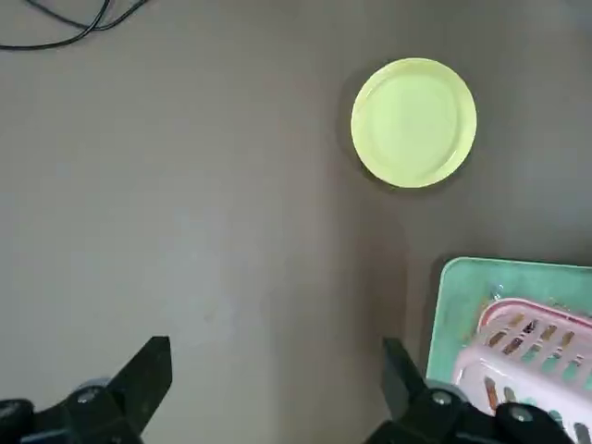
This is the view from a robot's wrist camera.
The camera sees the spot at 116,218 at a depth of 55 cm.
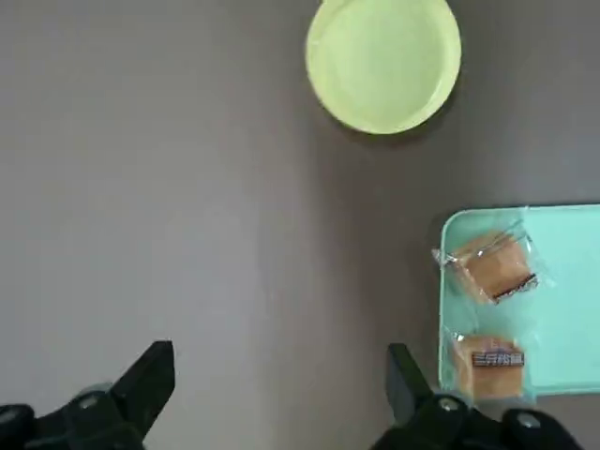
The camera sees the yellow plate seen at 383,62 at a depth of 45 cm.
